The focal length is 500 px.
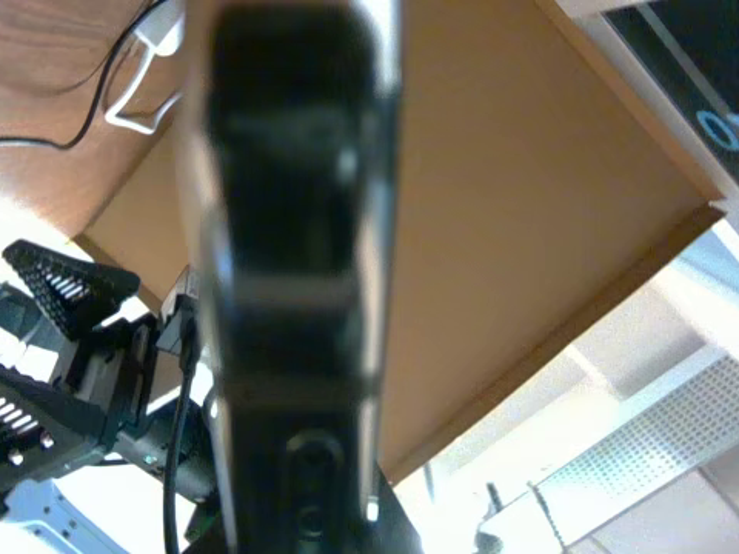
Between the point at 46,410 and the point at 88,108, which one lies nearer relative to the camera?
the point at 46,410

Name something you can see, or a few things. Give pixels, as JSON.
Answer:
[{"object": "phone", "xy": [294, 231]}]

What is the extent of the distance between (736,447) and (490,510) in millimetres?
1199

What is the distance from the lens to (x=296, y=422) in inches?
2.49

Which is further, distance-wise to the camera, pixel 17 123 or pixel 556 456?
pixel 556 456

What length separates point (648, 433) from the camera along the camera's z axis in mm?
2331

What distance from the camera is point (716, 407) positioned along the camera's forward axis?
217.3 centimetres

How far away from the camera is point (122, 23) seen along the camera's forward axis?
0.374 meters

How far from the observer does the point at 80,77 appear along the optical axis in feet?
1.238

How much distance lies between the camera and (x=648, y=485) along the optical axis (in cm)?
214.0

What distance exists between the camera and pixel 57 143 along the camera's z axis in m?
0.432

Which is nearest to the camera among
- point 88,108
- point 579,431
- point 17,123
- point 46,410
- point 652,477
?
point 46,410

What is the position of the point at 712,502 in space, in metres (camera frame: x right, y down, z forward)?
(1.362, 0.903, 2.110)

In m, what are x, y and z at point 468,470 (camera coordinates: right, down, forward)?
(0.602, 1.187, 3.125)

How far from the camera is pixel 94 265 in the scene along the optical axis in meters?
0.313

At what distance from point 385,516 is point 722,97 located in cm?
92.6

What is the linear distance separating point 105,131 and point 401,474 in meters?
0.851

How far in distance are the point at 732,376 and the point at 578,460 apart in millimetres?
760
